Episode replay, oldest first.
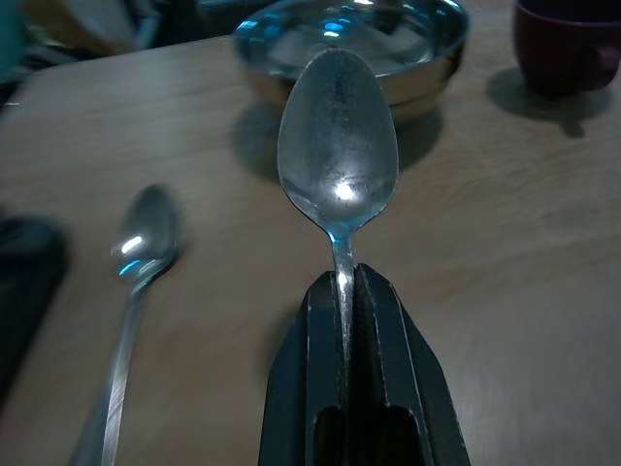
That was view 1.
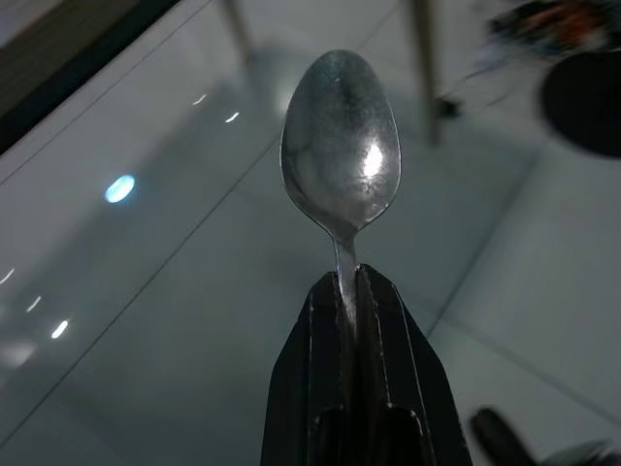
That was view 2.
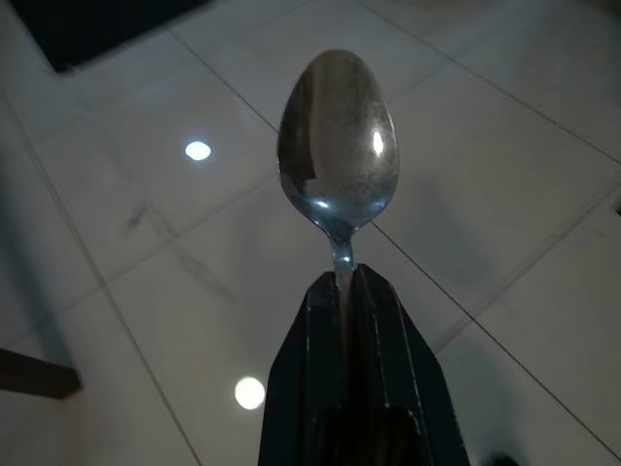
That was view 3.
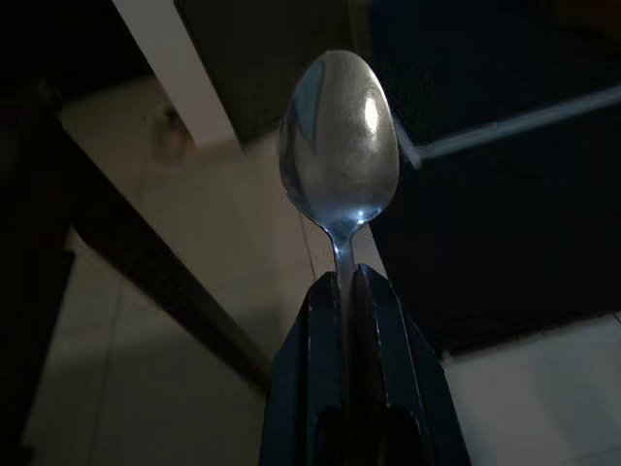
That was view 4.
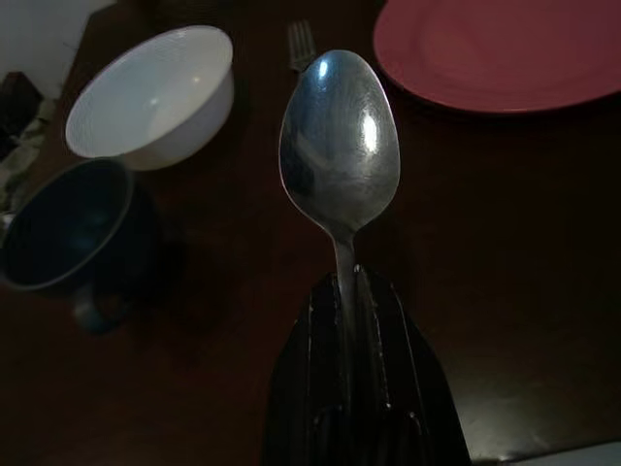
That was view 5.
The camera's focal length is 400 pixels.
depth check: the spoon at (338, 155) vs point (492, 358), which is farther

point (492, 358)

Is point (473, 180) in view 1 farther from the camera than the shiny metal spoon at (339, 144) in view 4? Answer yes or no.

yes

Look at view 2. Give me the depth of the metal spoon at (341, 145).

12 cm

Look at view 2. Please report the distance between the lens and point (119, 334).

81 cm

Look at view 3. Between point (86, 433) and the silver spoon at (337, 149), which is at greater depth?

point (86, 433)

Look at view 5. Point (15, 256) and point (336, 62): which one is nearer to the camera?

point (336, 62)

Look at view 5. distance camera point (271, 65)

36 cm

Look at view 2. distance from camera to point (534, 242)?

81 cm

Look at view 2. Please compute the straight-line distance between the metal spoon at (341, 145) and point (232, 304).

73 cm

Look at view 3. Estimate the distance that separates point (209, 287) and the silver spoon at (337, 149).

76 cm

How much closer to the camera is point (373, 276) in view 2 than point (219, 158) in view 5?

22 cm

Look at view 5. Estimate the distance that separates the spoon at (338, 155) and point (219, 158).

21 cm

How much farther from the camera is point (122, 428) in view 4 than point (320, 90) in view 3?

71 cm

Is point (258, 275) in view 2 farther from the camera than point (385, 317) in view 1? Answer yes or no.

yes

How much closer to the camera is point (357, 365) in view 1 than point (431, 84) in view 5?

18 cm

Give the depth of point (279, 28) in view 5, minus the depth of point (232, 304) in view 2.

-42 cm

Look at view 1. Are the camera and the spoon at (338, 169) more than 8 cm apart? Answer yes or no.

yes

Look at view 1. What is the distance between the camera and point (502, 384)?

17 cm

